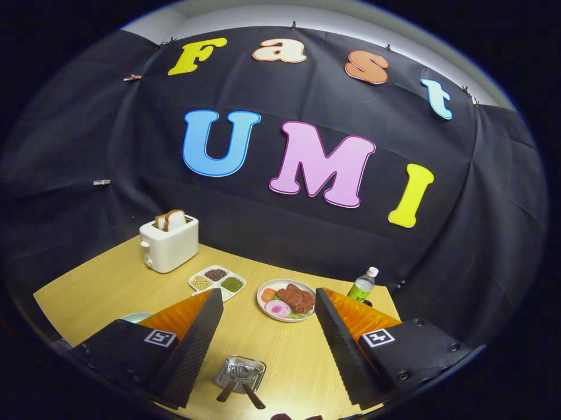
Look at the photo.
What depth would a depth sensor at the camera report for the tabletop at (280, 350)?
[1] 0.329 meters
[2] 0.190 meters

1

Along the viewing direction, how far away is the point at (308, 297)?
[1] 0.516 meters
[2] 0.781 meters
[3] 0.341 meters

1

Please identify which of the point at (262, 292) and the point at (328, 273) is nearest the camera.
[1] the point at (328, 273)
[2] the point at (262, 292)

2

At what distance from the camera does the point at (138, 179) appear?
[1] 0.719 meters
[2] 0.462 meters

1

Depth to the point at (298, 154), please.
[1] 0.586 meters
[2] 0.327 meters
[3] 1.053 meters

1

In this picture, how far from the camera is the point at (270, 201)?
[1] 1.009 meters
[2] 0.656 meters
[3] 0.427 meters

2

